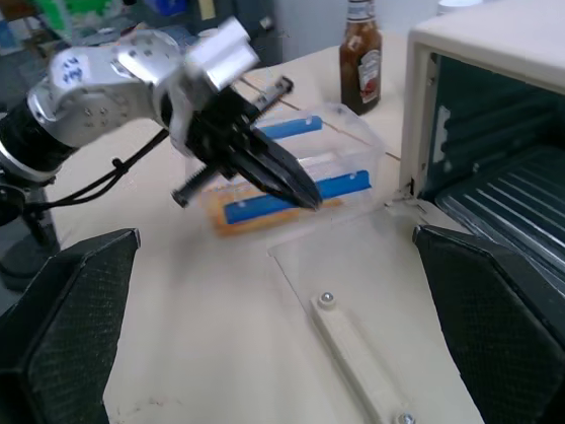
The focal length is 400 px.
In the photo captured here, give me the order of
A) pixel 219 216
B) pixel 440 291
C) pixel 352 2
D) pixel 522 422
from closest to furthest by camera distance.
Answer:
pixel 522 422
pixel 440 291
pixel 219 216
pixel 352 2

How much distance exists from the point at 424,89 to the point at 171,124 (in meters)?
0.200

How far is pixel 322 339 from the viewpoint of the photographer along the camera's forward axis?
31.1 cm

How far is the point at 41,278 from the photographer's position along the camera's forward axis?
6.7 cm

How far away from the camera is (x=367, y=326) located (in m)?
0.314

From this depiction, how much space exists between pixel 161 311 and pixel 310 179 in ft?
0.579

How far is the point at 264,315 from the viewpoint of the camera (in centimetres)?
33.4

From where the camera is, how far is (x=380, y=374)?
27.7 cm

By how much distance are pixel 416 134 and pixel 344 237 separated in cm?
11.7

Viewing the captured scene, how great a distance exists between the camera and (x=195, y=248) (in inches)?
16.15

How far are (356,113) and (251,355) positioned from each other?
1.329ft

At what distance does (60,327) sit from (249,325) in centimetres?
27.9

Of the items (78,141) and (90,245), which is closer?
(90,245)

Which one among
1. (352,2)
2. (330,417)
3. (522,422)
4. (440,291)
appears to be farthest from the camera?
(352,2)

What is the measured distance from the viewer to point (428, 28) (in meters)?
0.288

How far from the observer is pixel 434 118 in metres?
0.339

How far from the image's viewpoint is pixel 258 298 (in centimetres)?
34.9

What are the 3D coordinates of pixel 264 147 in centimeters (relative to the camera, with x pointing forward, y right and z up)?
(28.9, -1.3, 4.7)

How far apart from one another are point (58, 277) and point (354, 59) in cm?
54.1

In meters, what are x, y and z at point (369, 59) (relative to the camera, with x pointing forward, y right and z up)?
(0.553, 0.118, 0.210)

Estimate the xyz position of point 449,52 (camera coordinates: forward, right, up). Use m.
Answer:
(0.278, 0.114, 0.110)

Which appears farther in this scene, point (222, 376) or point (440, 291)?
point (222, 376)

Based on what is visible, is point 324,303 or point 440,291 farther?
point 324,303
